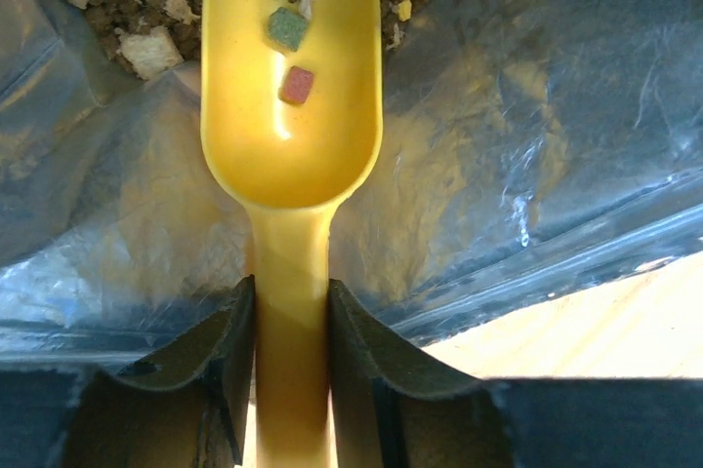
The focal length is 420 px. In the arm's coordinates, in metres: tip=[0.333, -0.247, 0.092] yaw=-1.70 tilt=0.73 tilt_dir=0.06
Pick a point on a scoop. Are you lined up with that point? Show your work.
Scoop: pixel (290, 153)
Going straight down, the gripper lands at: (292, 287)
Error right in the image ≈ 0.001 m
Error up in the image ≈ 0.046 m
Image right, in the arm's axes = (cos(yaw), sin(yaw)) = (cos(-1.70), sin(-1.70)) = (-0.129, -0.992)
Image up, in the arm's axes = (-sin(yaw), cos(yaw)) = (0.992, -0.129)
Move = error right · image right + error up · image up = 0.001 · (-0.129, -0.992) + 0.046 · (0.992, -0.129) = (0.046, -0.007) m
Goal = tip + move = (0.333, -0.247) + (0.046, -0.007) = (0.379, -0.254) m
Length of the move = √(0.046² + (-0.007)²) = 0.047 m
Lined up (within 0.02 m)? 0.047 ≥ 0.02, so no
